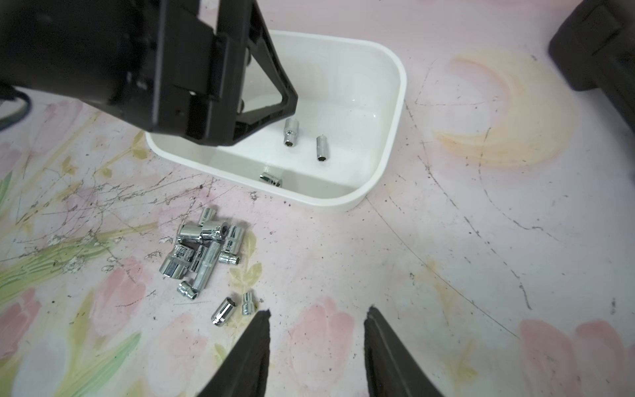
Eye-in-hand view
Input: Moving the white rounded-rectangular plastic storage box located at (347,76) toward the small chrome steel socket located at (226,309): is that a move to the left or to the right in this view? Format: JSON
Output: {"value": "left"}
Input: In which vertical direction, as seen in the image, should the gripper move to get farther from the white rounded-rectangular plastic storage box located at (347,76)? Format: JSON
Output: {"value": "down"}
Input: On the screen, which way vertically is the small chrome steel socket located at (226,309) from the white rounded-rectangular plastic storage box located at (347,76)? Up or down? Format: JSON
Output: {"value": "down"}
